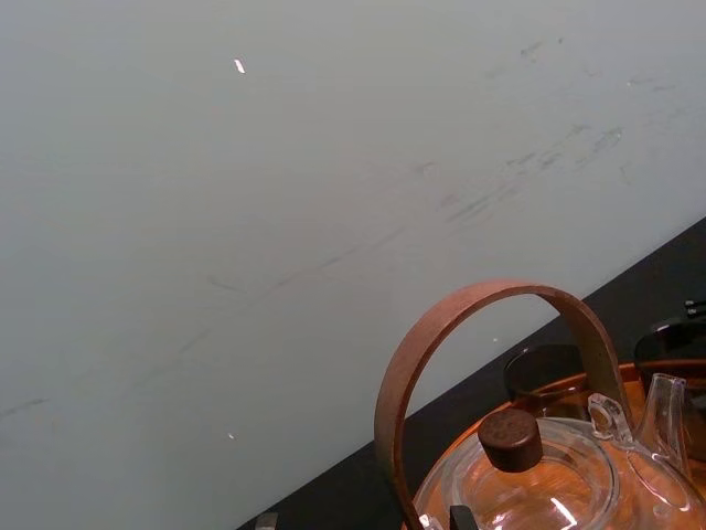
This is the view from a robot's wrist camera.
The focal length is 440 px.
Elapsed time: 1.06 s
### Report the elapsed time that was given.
The elapsed time is 1.06 s.

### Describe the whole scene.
A plain pale grey surface with faint scuff marks fills most of the tilted view. In the lower right, a transparent teapot with a tall arched brown handle and a dark brown lid knob rests on an orange tray. Dark see-through cups stand near it, and a black surface runs diagonally behind them.

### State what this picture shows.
A clear glass teapot with a curved brown handle sits on an orange tray beside dark cups, in front of a scuffed pale grey surface.

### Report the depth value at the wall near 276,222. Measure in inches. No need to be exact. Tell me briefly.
Looks like 15 inches.

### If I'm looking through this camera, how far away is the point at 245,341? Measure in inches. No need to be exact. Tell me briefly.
Looks like 16 inches.

